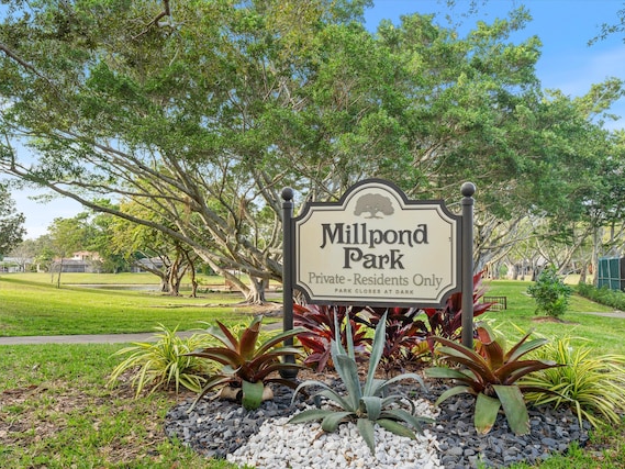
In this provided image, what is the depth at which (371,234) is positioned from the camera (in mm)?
4992

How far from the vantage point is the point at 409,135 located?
48.9 ft

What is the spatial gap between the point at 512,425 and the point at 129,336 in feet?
32.5

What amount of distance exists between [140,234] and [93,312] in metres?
9.35

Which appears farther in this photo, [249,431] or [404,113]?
[404,113]

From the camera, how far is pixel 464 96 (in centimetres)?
1516

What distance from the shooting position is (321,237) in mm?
5152

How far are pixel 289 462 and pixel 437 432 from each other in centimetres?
117

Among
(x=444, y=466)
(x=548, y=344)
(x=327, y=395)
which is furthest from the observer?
(x=548, y=344)

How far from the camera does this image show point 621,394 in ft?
14.9

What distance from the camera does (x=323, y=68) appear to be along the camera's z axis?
42.1 ft

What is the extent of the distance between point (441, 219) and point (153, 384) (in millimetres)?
3321

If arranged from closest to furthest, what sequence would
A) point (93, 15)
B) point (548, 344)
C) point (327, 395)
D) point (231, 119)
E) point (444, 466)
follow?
point (444, 466)
point (327, 395)
point (548, 344)
point (93, 15)
point (231, 119)

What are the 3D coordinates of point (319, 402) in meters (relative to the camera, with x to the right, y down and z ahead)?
(0.06, 1.43, 4.32)

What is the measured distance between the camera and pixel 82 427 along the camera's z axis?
4358mm

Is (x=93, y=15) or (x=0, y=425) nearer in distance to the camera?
(x=0, y=425)

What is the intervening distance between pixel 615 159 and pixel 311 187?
19728mm

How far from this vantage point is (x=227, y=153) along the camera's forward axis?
13147 mm

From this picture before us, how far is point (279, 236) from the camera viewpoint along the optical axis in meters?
21.1

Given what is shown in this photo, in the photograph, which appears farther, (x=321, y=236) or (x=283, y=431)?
(x=321, y=236)

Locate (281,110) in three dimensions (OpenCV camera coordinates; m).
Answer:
(-0.73, -2.97, 12.21)

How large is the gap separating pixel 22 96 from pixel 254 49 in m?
5.65

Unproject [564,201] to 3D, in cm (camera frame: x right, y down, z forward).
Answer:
(948, -124, 1899)
